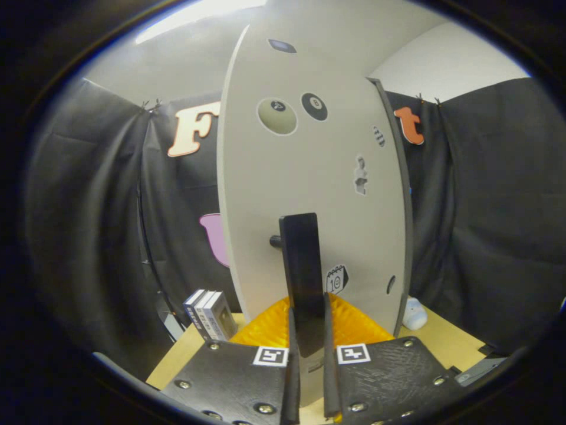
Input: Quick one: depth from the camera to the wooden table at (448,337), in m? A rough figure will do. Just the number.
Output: 0.38
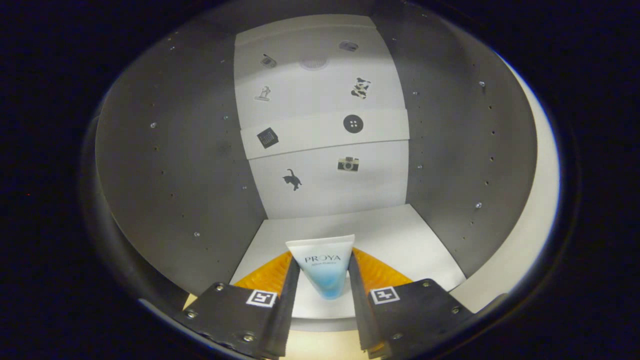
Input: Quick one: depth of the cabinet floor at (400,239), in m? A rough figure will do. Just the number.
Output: 0.24
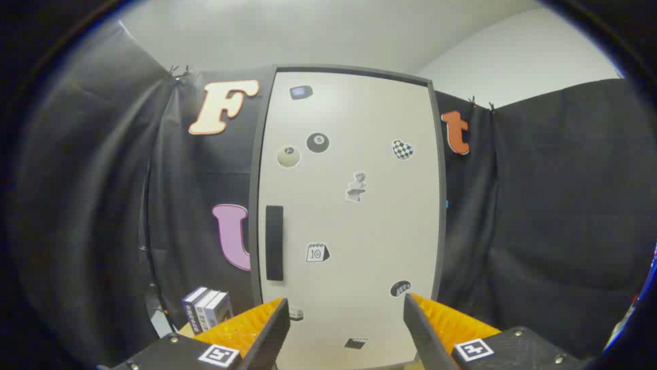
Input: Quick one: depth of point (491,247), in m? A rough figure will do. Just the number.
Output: 0.98
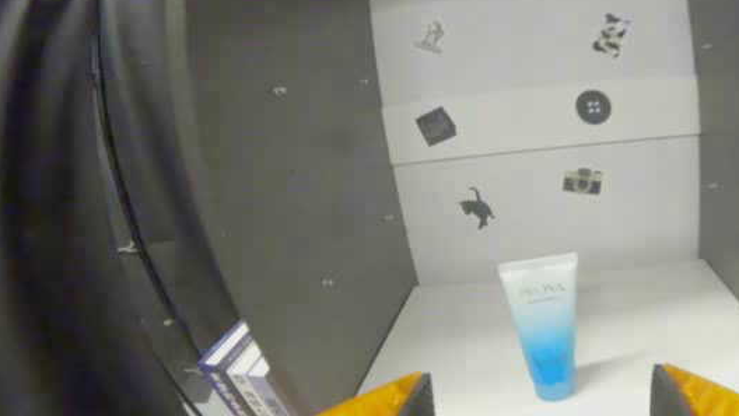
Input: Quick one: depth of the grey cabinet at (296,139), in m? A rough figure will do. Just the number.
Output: 0.34
